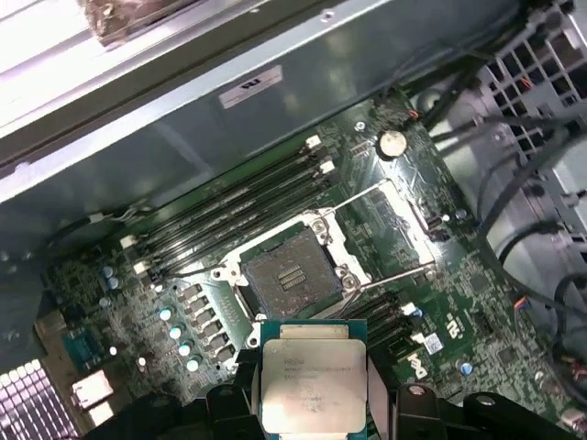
Find the distance between the socket at [293, 269] and the camera. I need it in cm.
approximately 26.8cm
What's the camera depth reading for the coin battery at [392, 142], in cm?
approximately 27.1cm
Find the depth of point [245, 162]. I need it in cm.
approximately 27.4cm
Give me the depth of the cpu at [312, 385]. I need it in cm.
approximately 14.4cm
For point [492, 64] and point [120, 124], whose distance to the camera is larger?
point [492, 64]
how far is it the coin battery at [392, 142] to the socket at [293, 269]
I need it in cm.
approximately 12.1cm
